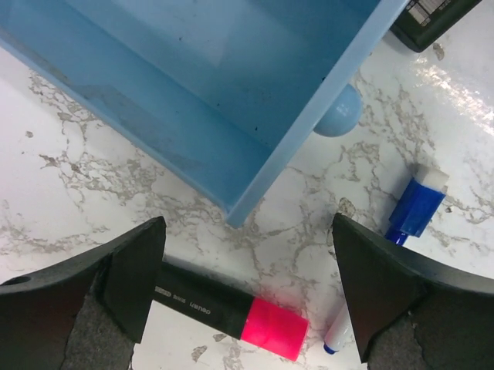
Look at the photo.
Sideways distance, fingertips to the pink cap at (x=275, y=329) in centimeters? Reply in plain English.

Around 1.4cm to the right.

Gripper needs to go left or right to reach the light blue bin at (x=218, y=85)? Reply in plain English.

Looks like left.

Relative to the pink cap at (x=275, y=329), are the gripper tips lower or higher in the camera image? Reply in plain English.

In the camera image, the gripper tips appear higher than the pink cap at (x=275, y=329).

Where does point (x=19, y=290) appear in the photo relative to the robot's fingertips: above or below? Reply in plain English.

In the photo, point (x=19, y=290) is below the robot's fingertips.

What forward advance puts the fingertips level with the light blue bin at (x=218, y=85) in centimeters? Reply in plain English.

Roughly 4.9cm.

